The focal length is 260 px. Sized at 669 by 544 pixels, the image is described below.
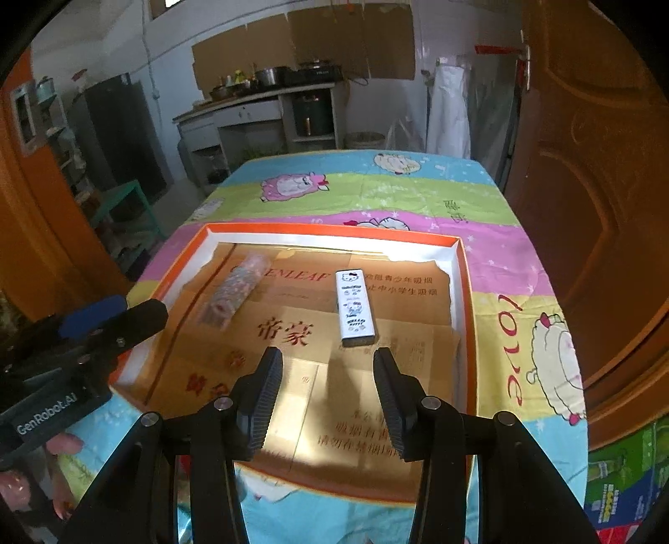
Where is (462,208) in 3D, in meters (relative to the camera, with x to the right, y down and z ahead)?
(0.190, -0.113, 0.323)

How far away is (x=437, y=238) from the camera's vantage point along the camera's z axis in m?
0.235

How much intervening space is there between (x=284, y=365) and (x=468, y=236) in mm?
255

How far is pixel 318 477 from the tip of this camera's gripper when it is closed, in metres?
0.091

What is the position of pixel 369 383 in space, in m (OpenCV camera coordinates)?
(0.029, 0.071, 0.177)

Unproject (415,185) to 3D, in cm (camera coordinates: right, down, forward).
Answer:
(13.6, -16.2, 37.3)

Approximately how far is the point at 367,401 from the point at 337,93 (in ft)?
5.315

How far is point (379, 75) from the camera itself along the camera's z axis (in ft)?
4.501

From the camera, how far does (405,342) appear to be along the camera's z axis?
0.637 feet

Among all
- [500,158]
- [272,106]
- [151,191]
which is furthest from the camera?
[151,191]

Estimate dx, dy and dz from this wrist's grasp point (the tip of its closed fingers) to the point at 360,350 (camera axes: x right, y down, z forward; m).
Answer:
(0.023, 0.012, 0.065)

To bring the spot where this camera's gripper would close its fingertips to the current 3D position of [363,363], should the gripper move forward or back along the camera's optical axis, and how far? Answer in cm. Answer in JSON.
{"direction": "forward", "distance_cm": 5.8}

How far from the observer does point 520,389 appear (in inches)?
6.11

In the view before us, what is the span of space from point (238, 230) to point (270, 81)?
156.6 cm

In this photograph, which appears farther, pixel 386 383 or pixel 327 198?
pixel 327 198

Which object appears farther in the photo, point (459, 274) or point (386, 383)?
point (459, 274)

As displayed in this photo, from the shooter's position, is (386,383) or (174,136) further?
(174,136)

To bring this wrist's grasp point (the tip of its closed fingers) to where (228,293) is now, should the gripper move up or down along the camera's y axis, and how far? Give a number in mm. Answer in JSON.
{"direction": "up", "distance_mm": 30}

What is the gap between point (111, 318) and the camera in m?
0.094

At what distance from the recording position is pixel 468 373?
15.4cm

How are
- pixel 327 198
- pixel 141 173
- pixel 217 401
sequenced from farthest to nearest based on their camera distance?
pixel 141 173
pixel 327 198
pixel 217 401

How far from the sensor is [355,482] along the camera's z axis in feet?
0.437

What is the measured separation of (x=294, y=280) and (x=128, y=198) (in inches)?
98.80

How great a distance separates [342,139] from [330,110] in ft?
0.769

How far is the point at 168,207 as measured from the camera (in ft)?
6.312

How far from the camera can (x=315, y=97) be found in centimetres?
129.4

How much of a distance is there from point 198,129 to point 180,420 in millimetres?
1994
